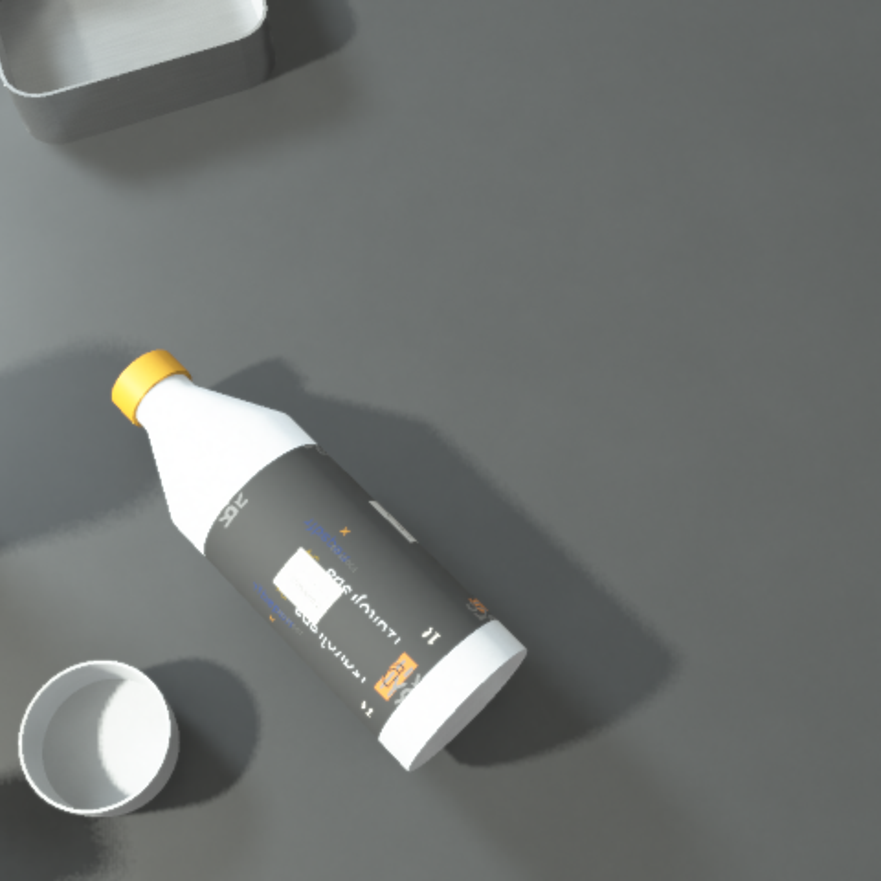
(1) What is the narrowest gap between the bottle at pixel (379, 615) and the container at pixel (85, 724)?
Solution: 45mm
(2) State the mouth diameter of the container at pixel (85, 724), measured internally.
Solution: 53mm
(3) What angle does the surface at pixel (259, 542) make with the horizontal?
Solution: 30°
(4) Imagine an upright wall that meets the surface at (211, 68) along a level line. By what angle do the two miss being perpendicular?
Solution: 90°
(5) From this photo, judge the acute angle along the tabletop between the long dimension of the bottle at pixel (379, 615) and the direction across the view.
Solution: 45°
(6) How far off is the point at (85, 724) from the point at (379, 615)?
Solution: 130mm
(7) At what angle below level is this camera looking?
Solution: 67°
